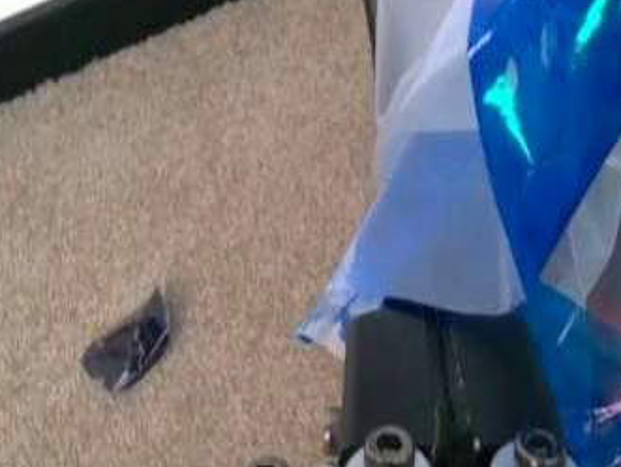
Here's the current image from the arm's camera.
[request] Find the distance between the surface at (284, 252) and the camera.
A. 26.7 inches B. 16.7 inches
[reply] B
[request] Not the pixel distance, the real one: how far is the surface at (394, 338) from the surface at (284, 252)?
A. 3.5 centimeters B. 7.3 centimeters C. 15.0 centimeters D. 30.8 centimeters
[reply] D
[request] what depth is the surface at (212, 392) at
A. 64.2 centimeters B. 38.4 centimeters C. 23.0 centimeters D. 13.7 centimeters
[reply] B
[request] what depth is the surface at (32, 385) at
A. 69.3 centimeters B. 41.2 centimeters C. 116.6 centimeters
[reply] B
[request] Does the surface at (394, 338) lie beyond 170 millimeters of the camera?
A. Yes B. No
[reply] B
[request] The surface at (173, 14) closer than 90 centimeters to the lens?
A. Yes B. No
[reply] A
